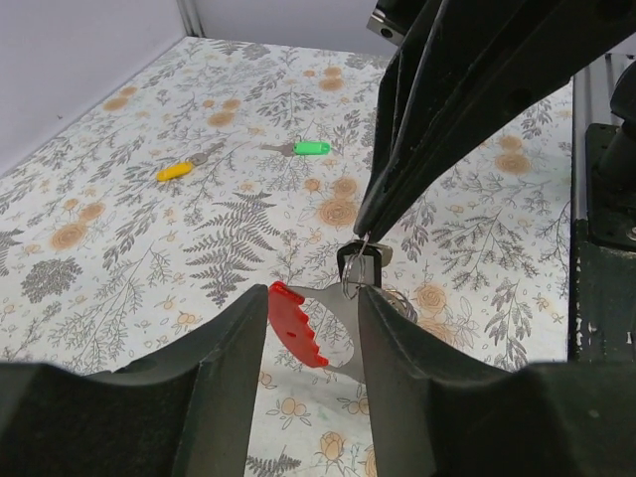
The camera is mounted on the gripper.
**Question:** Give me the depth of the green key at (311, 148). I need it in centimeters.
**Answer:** The camera is 50.1 centimeters from the green key at (311, 148).

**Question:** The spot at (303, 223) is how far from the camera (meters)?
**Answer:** Estimated at 0.424 meters.

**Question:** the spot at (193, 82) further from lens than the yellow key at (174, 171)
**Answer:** Yes.

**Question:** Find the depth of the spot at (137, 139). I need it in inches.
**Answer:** It's about 21.9 inches away.

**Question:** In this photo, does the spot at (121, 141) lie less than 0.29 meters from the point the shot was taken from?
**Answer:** No.

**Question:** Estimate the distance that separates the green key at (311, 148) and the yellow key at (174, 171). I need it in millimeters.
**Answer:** That's roughly 178 millimeters.

